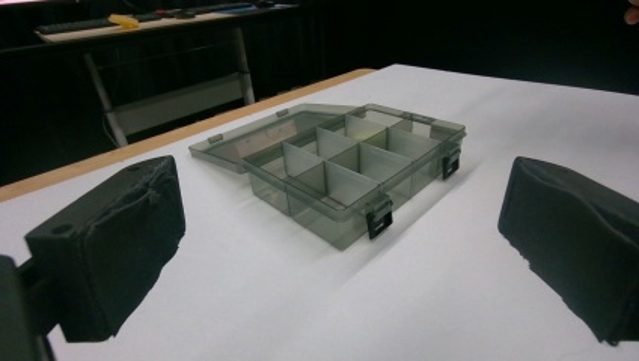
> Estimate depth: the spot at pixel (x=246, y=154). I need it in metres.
0.403 metres
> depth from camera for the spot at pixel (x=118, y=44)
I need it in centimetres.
100.5 centimetres
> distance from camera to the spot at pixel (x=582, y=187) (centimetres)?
7.3 centimetres
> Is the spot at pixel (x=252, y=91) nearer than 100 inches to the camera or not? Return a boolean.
true
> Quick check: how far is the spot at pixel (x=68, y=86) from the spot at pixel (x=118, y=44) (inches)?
30.6 inches
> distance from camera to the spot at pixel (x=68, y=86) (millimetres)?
1538 millimetres
